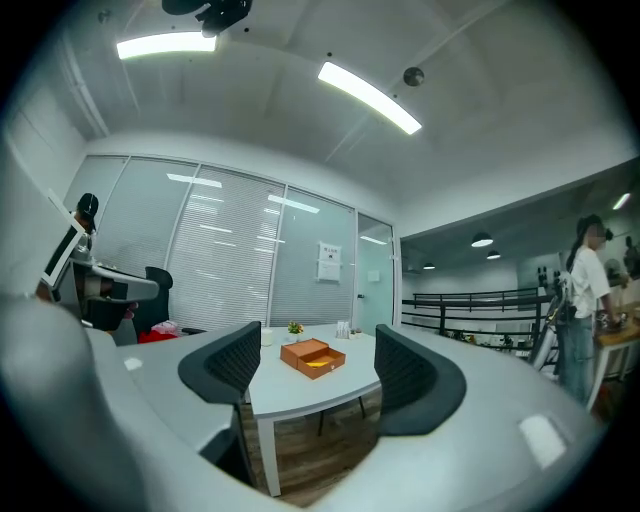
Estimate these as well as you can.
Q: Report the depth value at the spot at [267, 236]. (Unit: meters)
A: 1.563m
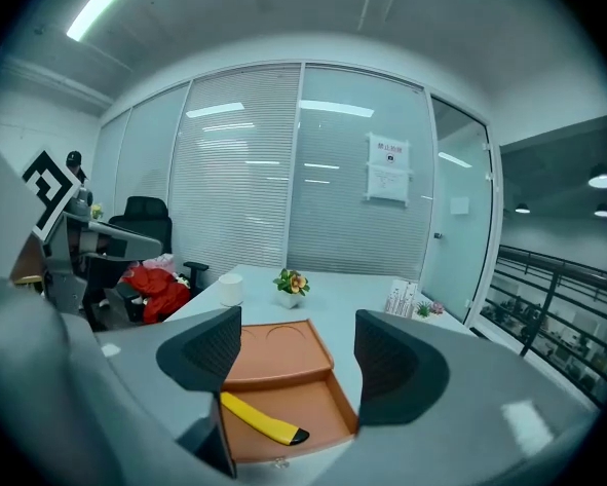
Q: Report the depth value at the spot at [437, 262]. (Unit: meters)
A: 1.028m
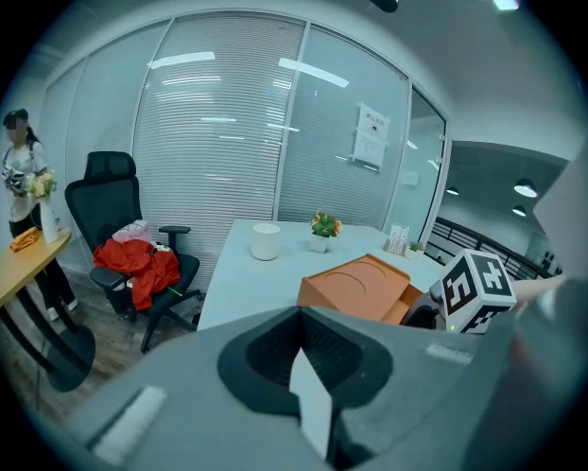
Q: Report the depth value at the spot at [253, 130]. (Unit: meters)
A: 0.752m
